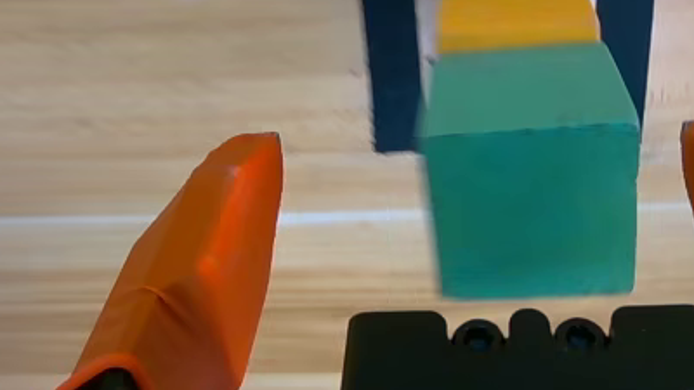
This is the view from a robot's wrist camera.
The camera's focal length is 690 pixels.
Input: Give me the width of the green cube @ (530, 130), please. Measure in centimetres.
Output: Somewhere near 4.0 cm.
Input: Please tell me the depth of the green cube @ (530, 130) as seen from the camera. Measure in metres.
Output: Maybe 0.127 m.
